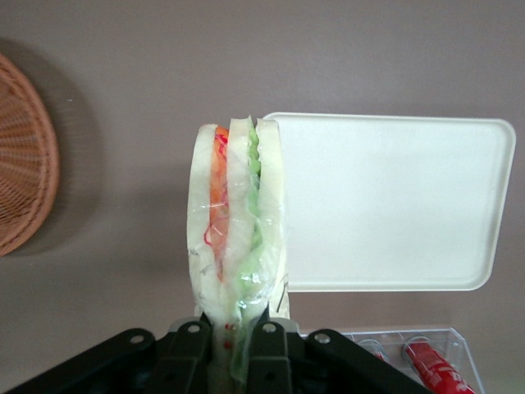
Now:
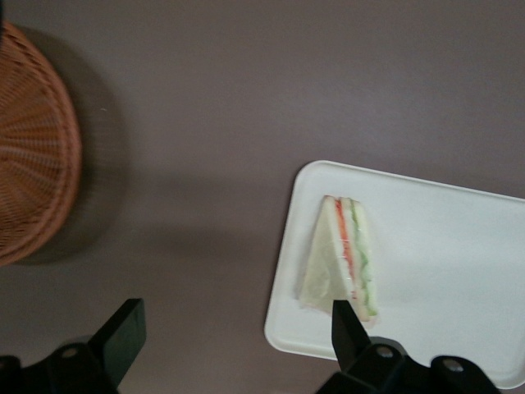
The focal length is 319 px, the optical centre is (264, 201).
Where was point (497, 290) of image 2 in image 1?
[449, 204]
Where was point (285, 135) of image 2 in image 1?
[237, 96]
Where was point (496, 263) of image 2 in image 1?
[444, 180]
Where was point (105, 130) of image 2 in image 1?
[75, 119]
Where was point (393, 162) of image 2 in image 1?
[337, 104]
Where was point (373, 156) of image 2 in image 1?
[319, 102]
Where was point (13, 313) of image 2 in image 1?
[23, 301]
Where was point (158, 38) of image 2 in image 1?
[107, 26]
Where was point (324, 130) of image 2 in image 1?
[271, 86]
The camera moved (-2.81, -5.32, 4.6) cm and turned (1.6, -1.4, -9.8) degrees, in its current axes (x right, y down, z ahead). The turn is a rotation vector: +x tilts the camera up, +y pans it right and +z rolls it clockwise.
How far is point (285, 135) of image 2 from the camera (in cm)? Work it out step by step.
Match in image 1: (237, 96)
Lens distortion: small
With the camera's turn undone = (237, 96) rotated by (-1.6, 1.4, 9.8) degrees = (262, 103)
Shift in y = 103 - 135 = -32 px
Pixels from centre = 103 - 201 = -98 px
Depth = (focal length * move down - pixels from centre * move ahead) / shift = (319 * (-5.32) - (-98) * 4.6) / (-32) = (-1697.08 - (-450.8)) / (-32) = -1246.28 / (-32) = 38.9 cm
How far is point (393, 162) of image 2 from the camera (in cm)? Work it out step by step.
Match in image 1: (337, 104)
Lens distortion: small
With the camera's turn undone = (337, 104) rotated by (-1.6, 1.4, 9.8) degrees = (359, 127)
Shift in y = 127 - 162 = -35 px
Pixels from centre = 127 - 201 = -74 px
Depth = (focal length * move down - pixels from centre * move ahead) / shift = (319 * (-5.32) - (-74) * 4.6) / (-35) = (-1697.08 - (-340.4)) / (-35) = -1356.68 / (-35) = 38.8 cm
